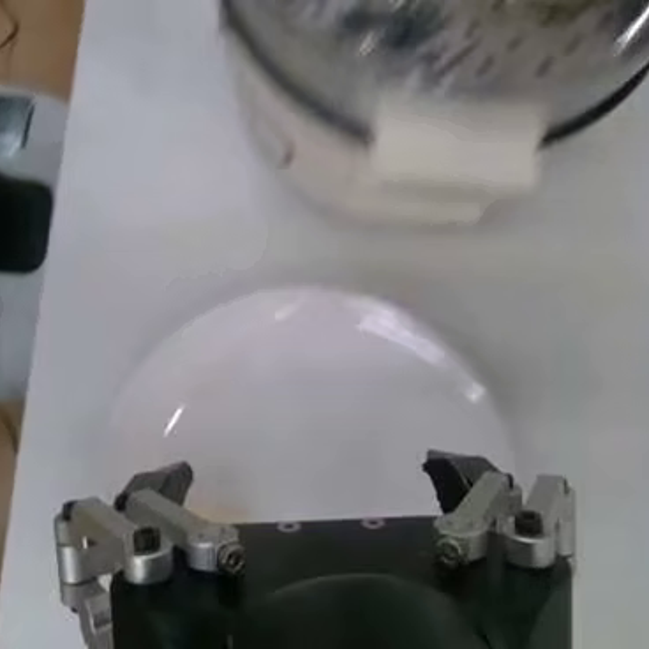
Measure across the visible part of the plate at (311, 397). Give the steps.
Real span ≈ 28.5 cm
Opposite edges: (117, 403), (491, 403)
Span in pixels = 491 - 117 = 374 px
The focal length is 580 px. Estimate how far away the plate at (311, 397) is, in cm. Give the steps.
Depth = focal length · real span / span in pixels = 580 · 28.5 / 374 = 44.2 cm
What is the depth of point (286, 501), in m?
0.442
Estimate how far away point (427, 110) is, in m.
0.287
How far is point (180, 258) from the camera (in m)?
0.474
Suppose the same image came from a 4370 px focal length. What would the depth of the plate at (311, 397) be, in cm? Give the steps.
Depth = focal length · real span / span in pixels = 4370 · 28.5 / 374 = 333.0 cm
